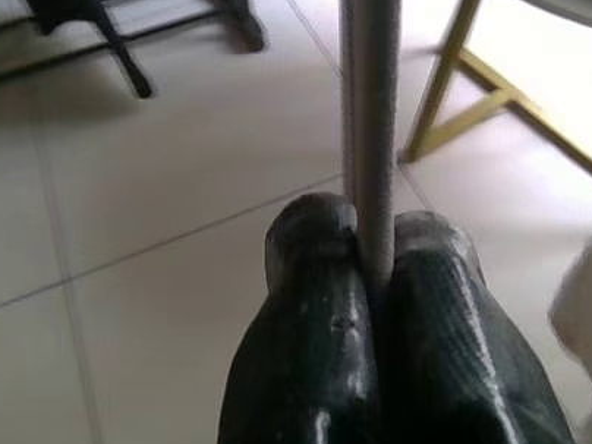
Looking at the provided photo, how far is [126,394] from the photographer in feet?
2.770

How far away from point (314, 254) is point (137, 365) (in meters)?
0.837

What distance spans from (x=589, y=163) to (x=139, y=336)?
29.74 inches

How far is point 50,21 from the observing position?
2.911ft

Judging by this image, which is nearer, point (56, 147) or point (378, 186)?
point (378, 186)

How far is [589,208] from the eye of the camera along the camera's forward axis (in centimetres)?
93.0

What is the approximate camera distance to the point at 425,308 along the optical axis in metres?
0.067

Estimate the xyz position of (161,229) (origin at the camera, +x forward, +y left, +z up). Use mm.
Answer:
(942, 210, -10)

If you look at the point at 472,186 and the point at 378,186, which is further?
the point at 472,186

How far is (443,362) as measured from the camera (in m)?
0.062

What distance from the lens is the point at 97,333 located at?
878 mm

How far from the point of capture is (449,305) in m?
0.066

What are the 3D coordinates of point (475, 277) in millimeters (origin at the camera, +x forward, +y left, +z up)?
(72, -22, -7)

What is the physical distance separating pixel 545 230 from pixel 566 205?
0.059 metres

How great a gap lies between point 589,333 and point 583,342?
0.011m

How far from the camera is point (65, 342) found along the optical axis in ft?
2.870

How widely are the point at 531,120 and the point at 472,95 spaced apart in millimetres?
112

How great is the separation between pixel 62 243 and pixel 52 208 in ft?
0.226

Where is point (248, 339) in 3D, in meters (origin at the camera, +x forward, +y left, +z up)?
(0.077, 0.006, -0.015)

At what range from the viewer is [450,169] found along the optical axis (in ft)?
3.204
